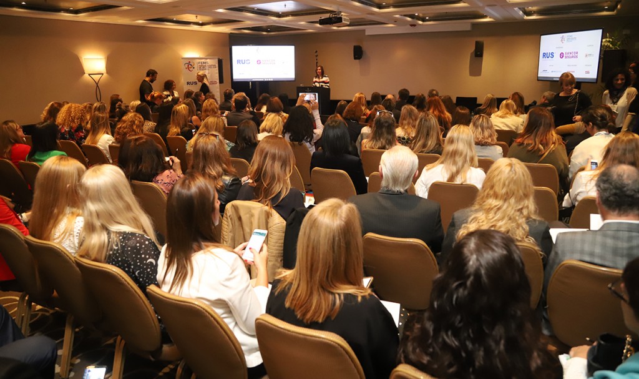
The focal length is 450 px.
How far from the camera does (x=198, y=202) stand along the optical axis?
199cm

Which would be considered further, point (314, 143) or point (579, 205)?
point (314, 143)

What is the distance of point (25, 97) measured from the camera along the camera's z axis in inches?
410

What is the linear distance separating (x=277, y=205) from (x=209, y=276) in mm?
1064

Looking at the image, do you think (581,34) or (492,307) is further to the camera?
(581,34)

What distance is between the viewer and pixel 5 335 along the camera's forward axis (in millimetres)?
2139

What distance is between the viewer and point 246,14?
10312 mm

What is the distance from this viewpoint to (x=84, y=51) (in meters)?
11.5

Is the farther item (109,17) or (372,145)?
(109,17)

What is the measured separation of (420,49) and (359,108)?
8149mm

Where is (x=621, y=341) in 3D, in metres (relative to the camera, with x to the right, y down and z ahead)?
(1.11, 0.56, 1.64)

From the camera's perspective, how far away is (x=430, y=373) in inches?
50.2

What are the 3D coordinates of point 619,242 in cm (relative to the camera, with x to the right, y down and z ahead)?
(138, 24, 204)

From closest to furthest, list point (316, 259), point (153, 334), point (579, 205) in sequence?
1. point (316, 259)
2. point (153, 334)
3. point (579, 205)

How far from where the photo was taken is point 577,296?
201cm

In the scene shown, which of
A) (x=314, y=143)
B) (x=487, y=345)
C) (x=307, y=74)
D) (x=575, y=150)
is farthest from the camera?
(x=307, y=74)

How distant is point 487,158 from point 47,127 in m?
4.57

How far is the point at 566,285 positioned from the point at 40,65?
12.1 m

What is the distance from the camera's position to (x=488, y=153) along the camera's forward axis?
492 cm

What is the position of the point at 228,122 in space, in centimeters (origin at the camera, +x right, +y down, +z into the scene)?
(-158, -116, 773)

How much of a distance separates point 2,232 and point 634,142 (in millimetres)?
4194

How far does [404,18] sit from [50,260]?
11.1 m

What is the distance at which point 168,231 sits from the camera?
2.03 m
